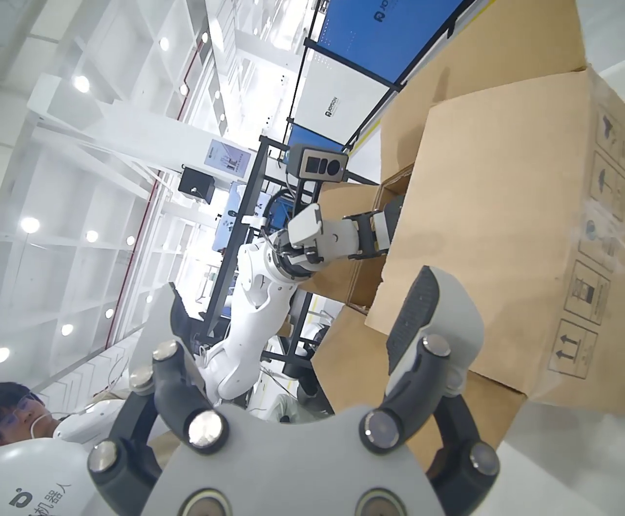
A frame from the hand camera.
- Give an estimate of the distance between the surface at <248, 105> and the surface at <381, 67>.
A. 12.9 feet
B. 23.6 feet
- A.
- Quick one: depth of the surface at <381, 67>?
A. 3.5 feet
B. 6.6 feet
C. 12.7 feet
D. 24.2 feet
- B.
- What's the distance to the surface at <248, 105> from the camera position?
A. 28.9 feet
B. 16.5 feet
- B.
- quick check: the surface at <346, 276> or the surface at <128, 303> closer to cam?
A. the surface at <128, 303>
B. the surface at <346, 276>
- B.
